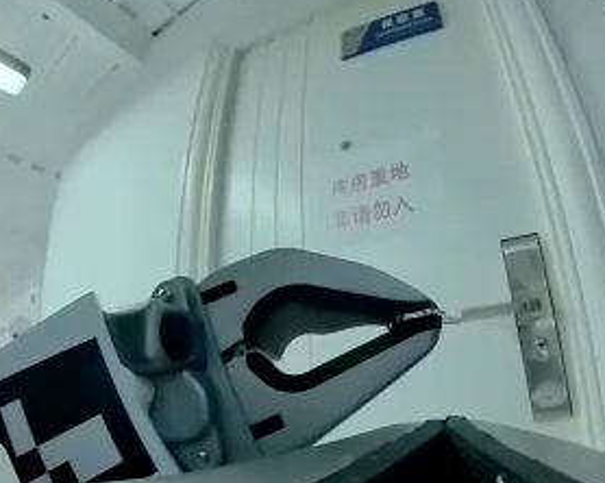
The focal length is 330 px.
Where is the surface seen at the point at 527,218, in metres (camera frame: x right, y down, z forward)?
(0.389, -0.046, 0.485)

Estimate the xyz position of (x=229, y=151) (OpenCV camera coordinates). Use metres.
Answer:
(-0.222, -0.264, 1.016)

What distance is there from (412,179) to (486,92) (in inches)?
9.98

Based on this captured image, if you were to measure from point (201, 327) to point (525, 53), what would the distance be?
2.482 feet

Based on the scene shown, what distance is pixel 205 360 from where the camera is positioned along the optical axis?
13.3 cm

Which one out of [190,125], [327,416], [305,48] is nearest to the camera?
[327,416]

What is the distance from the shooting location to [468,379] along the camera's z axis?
48.5cm

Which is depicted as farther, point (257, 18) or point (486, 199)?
point (257, 18)

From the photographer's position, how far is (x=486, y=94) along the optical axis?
58.8 cm

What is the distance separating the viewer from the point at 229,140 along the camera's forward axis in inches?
40.61

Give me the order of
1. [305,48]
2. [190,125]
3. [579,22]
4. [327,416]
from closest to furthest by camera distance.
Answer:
[327,416] < [579,22] < [305,48] < [190,125]

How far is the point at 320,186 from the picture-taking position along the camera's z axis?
0.777 m

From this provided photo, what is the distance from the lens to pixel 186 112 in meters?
1.176

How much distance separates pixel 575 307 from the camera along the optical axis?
1.286 ft

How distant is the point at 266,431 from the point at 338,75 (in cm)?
89.3

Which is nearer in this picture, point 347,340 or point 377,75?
point 347,340

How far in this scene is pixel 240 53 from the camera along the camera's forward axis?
1.150 m

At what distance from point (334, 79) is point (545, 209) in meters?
0.639

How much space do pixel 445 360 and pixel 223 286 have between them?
49.7cm

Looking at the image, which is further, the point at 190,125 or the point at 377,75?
the point at 190,125

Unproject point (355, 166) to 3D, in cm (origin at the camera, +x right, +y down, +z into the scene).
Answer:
(11.3, -16.9, 73.3)

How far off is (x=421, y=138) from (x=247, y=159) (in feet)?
1.641

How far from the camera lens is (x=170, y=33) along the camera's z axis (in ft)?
5.101
